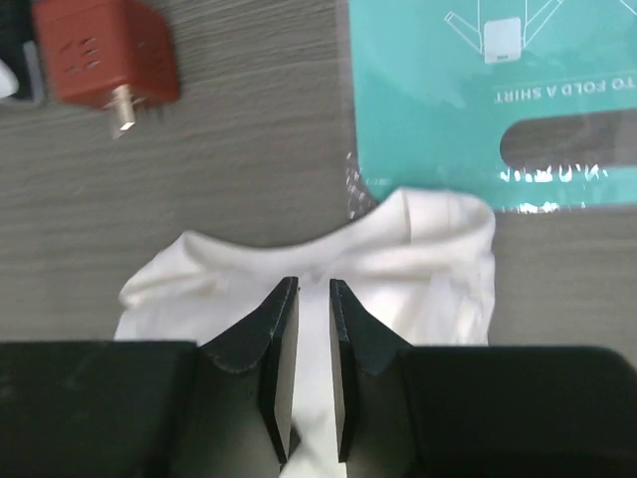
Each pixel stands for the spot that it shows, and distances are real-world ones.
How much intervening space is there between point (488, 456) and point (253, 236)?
25.0 centimetres

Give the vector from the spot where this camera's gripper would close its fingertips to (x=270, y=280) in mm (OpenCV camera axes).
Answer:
(-31, 10, 116)

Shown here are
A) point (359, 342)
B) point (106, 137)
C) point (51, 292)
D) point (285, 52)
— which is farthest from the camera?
point (51, 292)

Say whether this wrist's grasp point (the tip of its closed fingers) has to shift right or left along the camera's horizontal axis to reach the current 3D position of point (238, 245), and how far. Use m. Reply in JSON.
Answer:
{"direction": "left", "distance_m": 0.055}

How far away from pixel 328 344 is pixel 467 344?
0.258ft

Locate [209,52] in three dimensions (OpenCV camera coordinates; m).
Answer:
(-0.074, -0.124, 0.258)

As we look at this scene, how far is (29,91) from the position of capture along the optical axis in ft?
0.947

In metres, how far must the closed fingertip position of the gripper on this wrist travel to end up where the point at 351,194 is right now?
0.113

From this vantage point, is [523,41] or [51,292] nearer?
[523,41]

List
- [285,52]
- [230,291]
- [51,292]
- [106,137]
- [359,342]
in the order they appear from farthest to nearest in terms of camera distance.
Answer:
[51,292] → [106,137] → [230,291] → [285,52] → [359,342]

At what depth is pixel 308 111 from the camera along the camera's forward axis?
0.248 m

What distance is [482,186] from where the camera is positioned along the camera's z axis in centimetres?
23.1

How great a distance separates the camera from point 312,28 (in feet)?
0.786

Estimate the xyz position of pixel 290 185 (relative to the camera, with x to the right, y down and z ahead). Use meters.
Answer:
(-0.020, -0.035, 0.259)

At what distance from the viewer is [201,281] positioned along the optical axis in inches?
10.69

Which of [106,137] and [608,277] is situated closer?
[608,277]

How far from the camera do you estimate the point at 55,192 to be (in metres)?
0.306

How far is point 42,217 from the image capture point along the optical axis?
0.314 m

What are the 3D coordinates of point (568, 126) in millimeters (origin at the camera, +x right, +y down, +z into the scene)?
(139, -62, 215)

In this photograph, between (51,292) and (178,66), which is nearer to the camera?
(178,66)

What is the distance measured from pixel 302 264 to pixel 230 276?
0.052 m

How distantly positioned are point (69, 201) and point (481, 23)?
31.5cm

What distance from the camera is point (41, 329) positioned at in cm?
33.3

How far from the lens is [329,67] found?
0.241 metres

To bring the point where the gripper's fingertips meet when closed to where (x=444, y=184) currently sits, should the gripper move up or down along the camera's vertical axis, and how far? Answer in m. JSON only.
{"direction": "up", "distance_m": 0.051}

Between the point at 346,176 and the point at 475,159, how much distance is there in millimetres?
77

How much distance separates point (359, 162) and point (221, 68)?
0.112 meters
